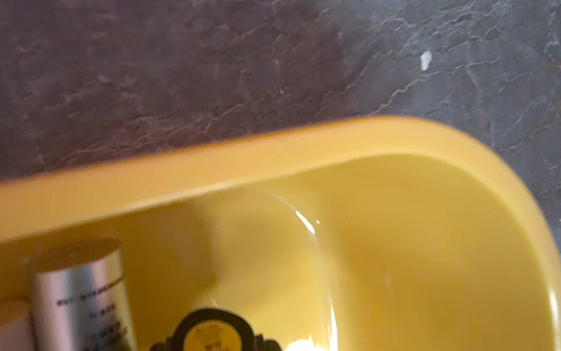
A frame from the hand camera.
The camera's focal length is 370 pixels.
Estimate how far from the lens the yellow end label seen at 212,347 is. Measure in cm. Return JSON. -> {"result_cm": 8.0}
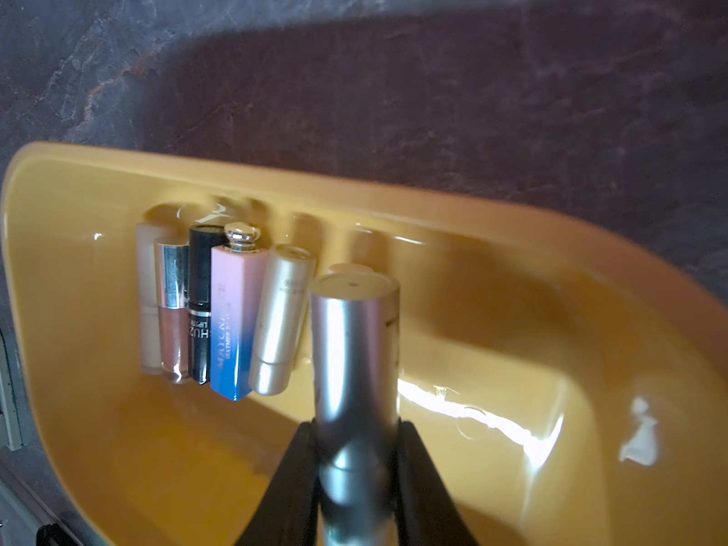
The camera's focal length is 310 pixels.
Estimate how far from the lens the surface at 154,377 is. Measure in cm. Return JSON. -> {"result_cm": 18.9}
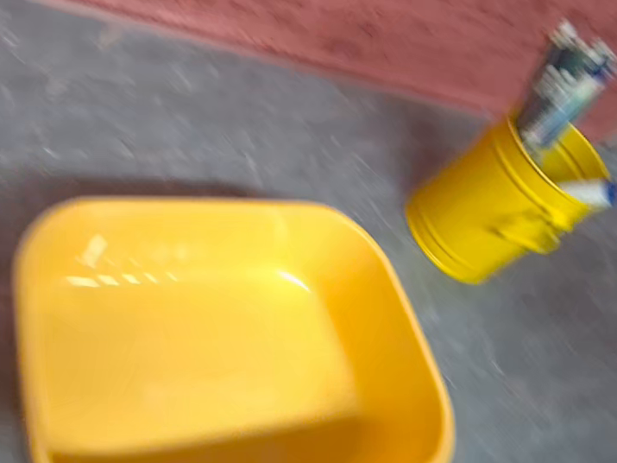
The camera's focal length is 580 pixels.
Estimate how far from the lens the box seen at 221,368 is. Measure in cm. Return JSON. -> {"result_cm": 36.6}
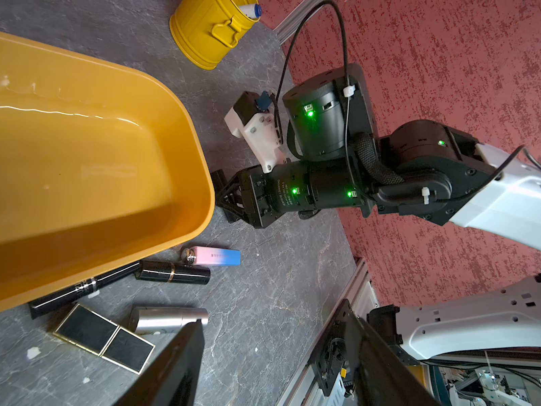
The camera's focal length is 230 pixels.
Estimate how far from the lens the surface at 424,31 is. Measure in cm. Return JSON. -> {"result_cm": 55.2}
